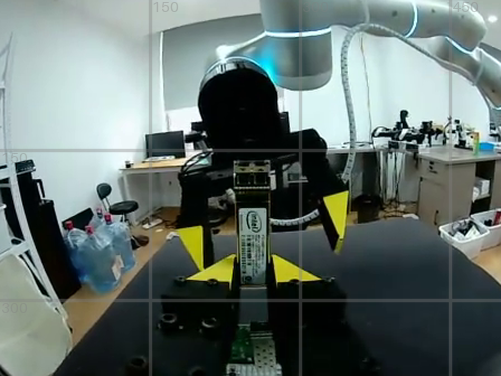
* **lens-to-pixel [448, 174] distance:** 1.31 m
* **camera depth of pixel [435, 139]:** 1.61 m
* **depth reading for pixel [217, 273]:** 0.11 m
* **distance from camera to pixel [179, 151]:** 2.99 m
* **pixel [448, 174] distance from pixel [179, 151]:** 2.99 m
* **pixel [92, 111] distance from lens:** 1.97 m
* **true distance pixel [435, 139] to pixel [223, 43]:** 2.69 m
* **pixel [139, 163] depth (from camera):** 2.68 m
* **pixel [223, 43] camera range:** 2.62 m
